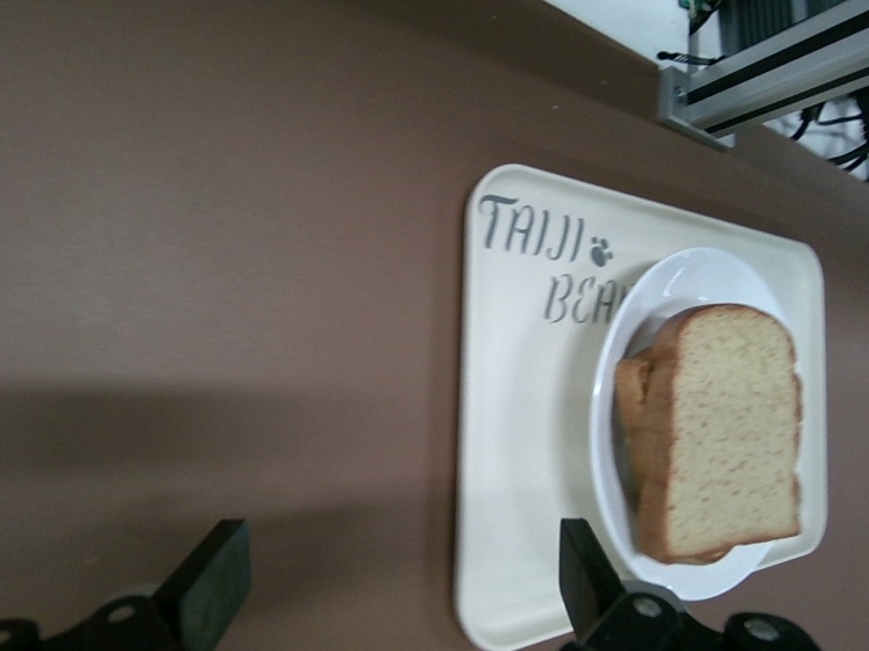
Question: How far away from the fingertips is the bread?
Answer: 0.206 metres

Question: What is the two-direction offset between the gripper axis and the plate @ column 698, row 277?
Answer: 0.183 metres to the right and 0.082 metres up

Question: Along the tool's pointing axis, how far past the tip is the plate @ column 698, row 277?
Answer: 0.193 metres

